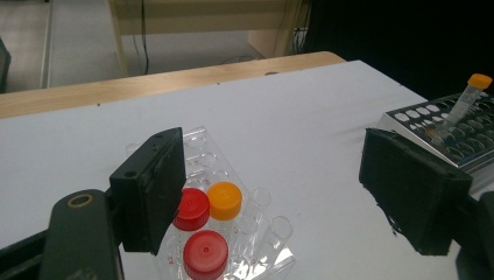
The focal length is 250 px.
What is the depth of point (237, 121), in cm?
39.2
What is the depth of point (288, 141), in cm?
37.4
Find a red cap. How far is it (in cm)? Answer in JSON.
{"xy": [206, 247], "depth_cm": 11.7}
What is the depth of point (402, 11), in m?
0.980
